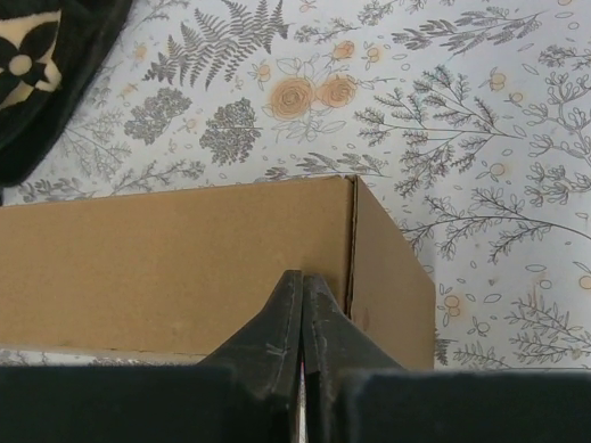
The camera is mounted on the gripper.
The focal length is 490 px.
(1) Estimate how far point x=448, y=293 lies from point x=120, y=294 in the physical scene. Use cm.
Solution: 21.0cm
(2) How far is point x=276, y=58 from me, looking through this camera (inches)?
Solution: 17.0in
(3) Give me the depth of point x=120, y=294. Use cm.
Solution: 18.0cm
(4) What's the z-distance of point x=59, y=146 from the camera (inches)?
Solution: 20.0in
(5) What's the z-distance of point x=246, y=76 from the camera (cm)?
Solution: 43.8cm
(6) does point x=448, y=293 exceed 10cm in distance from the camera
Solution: Yes
